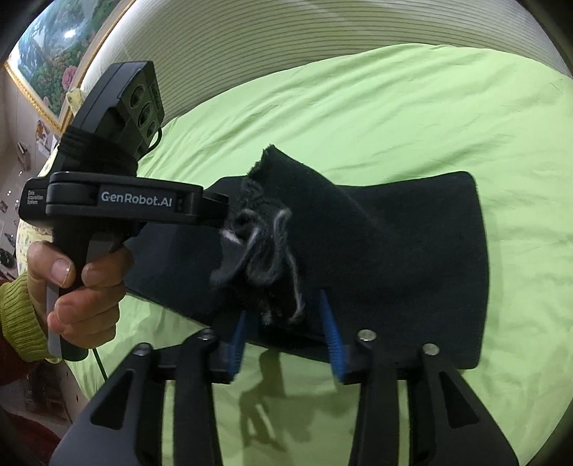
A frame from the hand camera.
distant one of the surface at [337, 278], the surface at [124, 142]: the surface at [337, 278]
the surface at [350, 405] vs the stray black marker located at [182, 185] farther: can't see any stray black marker
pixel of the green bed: [394, 115]
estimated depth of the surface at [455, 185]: 14.1 cm
